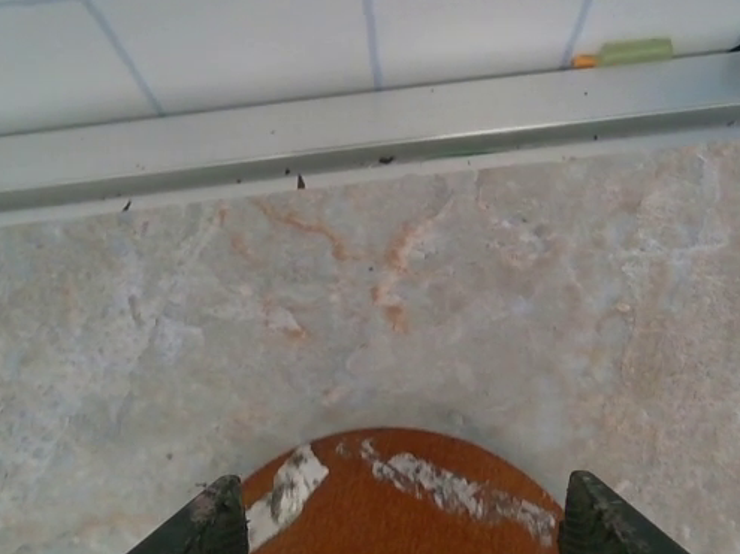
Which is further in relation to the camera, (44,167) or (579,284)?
(44,167)

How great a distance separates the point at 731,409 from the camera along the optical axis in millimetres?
151

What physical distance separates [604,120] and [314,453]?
145 millimetres

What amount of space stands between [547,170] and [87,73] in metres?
0.15

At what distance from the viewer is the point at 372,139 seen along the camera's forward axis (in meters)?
0.20

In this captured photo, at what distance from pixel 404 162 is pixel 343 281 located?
5.0 cm

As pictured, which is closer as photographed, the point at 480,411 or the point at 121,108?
the point at 480,411

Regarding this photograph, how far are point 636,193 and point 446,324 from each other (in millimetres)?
71

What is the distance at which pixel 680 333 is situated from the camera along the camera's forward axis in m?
0.16

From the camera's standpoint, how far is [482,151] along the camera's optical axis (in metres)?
0.20

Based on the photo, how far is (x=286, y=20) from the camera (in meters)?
0.18

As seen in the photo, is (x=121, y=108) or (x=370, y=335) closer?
(x=370, y=335)

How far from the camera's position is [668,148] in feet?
0.58

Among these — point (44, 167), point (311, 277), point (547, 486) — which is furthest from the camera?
point (44, 167)

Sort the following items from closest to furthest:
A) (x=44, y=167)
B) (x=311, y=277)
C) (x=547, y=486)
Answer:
(x=547, y=486)
(x=311, y=277)
(x=44, y=167)

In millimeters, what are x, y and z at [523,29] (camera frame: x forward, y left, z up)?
(198, -52, 83)

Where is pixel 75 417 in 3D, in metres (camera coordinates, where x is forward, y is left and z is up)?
(0.163, 0.081, -0.039)

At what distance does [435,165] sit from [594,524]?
140 millimetres

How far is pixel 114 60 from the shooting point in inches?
7.60

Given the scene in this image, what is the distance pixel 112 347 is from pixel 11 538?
55 mm

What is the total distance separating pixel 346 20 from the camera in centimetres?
18.7

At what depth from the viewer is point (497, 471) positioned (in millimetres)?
140

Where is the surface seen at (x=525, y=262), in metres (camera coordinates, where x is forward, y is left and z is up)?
(0.169, -0.045, 0.004)
